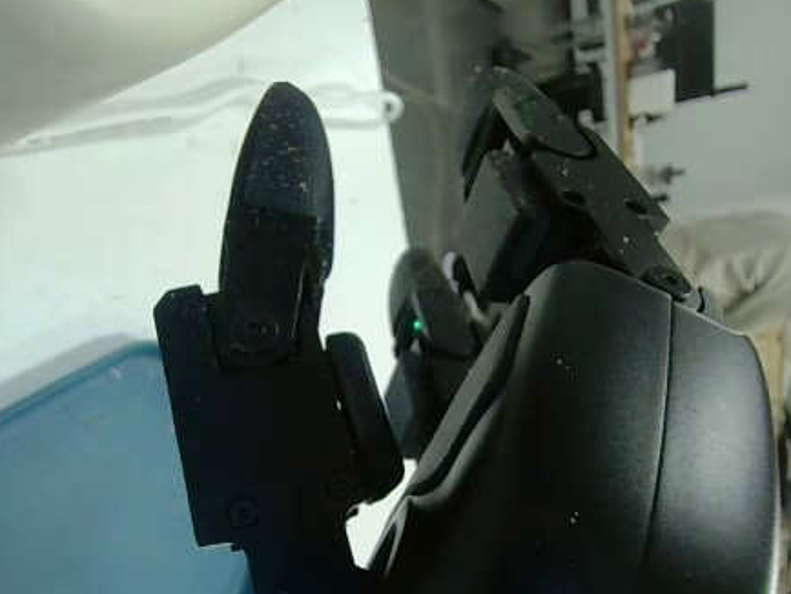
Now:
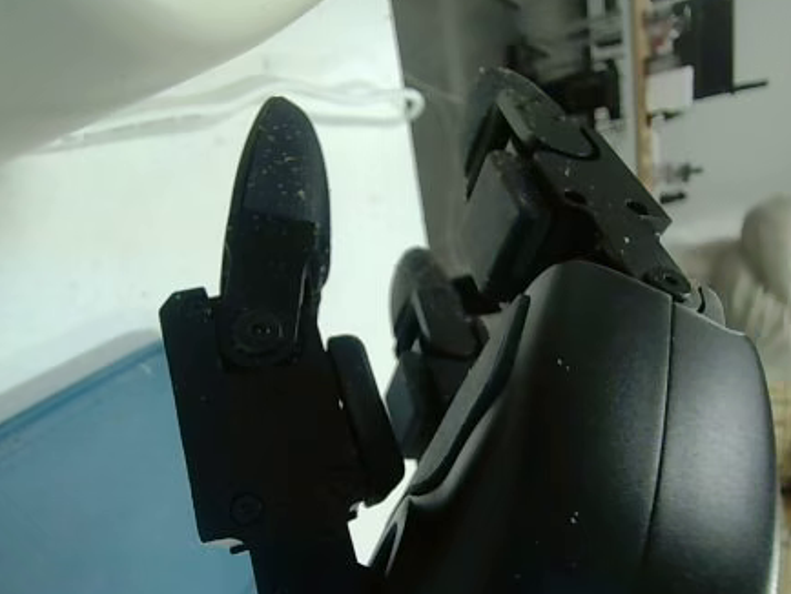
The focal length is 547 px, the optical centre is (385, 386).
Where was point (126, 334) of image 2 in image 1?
[98, 338]
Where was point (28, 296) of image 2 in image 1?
out of view
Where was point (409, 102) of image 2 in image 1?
[388, 105]
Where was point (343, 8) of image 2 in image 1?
[320, 10]
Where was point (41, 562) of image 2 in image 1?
[8, 571]
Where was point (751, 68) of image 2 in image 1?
[732, 71]
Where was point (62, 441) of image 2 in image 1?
[31, 448]
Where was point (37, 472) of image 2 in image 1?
[4, 480]
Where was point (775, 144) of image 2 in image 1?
[755, 146]
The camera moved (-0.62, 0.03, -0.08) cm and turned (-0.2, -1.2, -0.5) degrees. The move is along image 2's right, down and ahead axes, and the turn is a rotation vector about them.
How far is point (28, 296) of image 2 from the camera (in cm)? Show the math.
Same point in image 1: out of view, so can't triangulate
Depth ~ 21.1 cm
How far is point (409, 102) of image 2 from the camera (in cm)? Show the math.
Same point in image 1: (388, 105)
Lens distortion: small
Corrected for the turn = (388, 105) rotated by (0.2, 1.2, 0.5) degrees = (402, 103)
Disparity in x = 402 - 409 = -7 px, too small to triangulate
Depth ~ 47.8 cm
